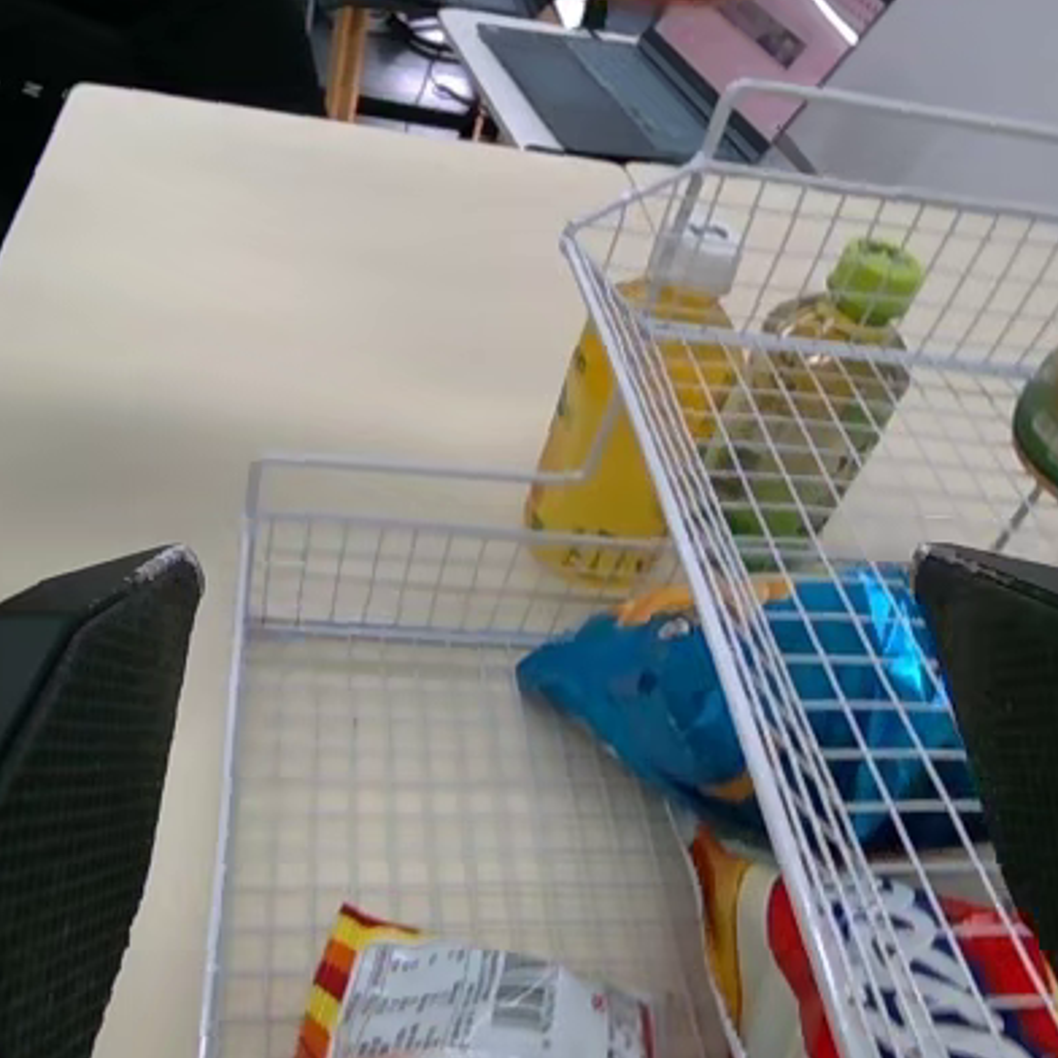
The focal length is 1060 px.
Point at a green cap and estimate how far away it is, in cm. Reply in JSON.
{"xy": [875, 279], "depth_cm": 37.2}
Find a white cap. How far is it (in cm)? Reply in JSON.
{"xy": [703, 260], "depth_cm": 35.0}
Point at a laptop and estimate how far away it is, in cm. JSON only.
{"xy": [619, 98], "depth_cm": 118.2}
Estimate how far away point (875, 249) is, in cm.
37.7
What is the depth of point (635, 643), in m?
0.302
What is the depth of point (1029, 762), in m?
0.083
